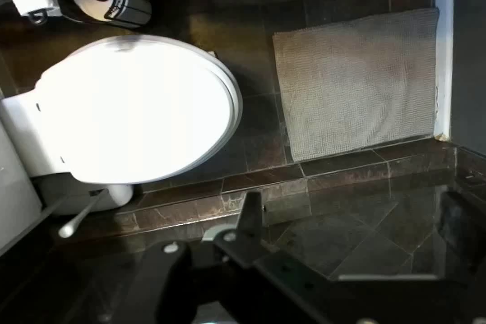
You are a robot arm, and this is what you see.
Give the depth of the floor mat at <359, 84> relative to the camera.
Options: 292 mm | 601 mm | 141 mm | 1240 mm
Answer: 1240 mm
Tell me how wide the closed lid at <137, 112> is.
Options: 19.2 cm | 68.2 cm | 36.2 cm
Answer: 36.2 cm
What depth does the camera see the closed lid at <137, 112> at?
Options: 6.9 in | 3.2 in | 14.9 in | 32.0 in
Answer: 32.0 in
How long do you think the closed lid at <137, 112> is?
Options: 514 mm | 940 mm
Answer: 514 mm
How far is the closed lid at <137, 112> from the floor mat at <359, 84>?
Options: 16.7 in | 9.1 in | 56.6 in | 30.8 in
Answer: 30.8 in
